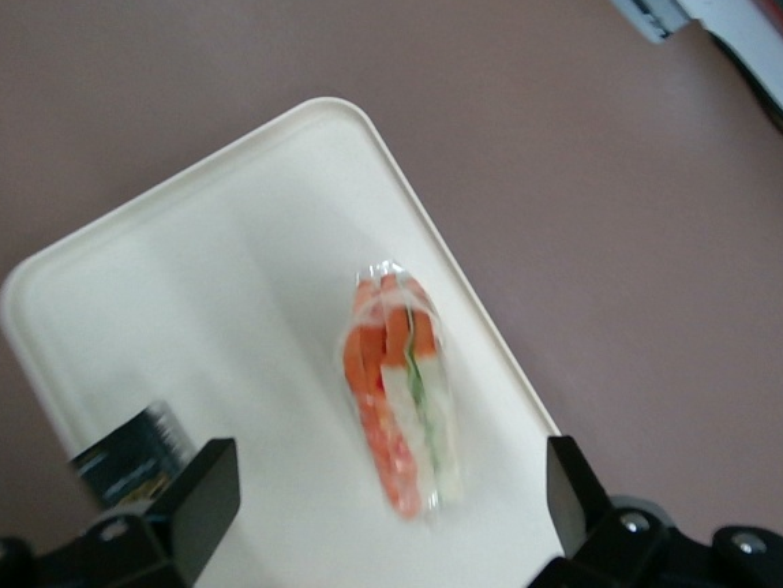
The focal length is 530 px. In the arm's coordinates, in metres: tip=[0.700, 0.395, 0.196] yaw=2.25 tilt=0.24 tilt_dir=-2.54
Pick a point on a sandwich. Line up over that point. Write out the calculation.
Sandwich: pixel (397, 403)
Going straight down, the gripper lands at: (408, 393)
Gap right in the picture ≈ -0.006 m
Gap up in the picture ≈ -0.006 m
Picture right, in the arm's axes = (cos(yaw), sin(yaw)) = (cos(2.25), sin(2.25)) = (-0.628, 0.778)
Picture up, in the arm's axes = (-sin(yaw), cos(yaw)) = (-0.778, -0.628)
Move = gap right × picture right + gap up × picture up = -0.006 × (-0.628, 0.778) + (-0.006) × (-0.778, -0.628) = (0.008, -0.001) m
Goal = tip + move = (0.700, 0.395) + (0.008, -0.001) = (0.708, 0.394) m
Distance to move = √(0.008² + (-0.001)²) = 0.008 m
Lined up already (within 0.02 m)? 0.008 < 0.02, so yes
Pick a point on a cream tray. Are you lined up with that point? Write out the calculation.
Cream tray: pixel (233, 289)
Going straight down, the gripper lands at: (408, 393)
Gap right in the picture ≈ -0.117 m
Gap up in the picture ≈ 0.057 m
Picture right, in the arm's axes = (cos(yaw), sin(yaw)) = (cos(2.25), sin(2.25)) = (-0.628, 0.778)
Picture up, in the arm's axes = (-sin(yaw), cos(yaw)) = (-0.778, -0.628)
Move = gap right × picture right + gap up × picture up = -0.117 × (-0.628, 0.778) + 0.057 × (-0.778, -0.628) = (0.029, -0.127) m
Goal = tip + move = (0.700, 0.395) + (0.029, -0.127) = (0.729, 0.268) m
Distance to move = √(0.029² + (-0.127)²) = 0.130 m
Lined up (within 0.02 m)? 0.130 ≥ 0.02, so no
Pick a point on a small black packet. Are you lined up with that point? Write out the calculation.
Small black packet: pixel (131, 459)
Going straight down, the gripper lands at: (408, 393)
Gap right in the picture ≈ -0.166 m
Gap up in the picture ≈ -0.043 m
Picture right, in the arm's axes = (cos(yaw), sin(yaw)) = (cos(2.25), sin(2.25)) = (-0.628, 0.778)
Picture up, in the arm's axes = (-sin(yaw), cos(yaw)) = (-0.778, -0.628)
Move = gap right × picture right + gap up × picture up = -0.166 × (-0.628, 0.778) + (-0.043) × (-0.778, -0.628) = (0.138, -0.102) m
Goal = tip + move = (0.700, 0.395) + (0.138, -0.102) = (0.838, 0.293) m
Distance to move = √(0.138² + (-0.102)²) = 0.172 m
Lined up (within 0.02 m)? 0.172 ≥ 0.02, so no
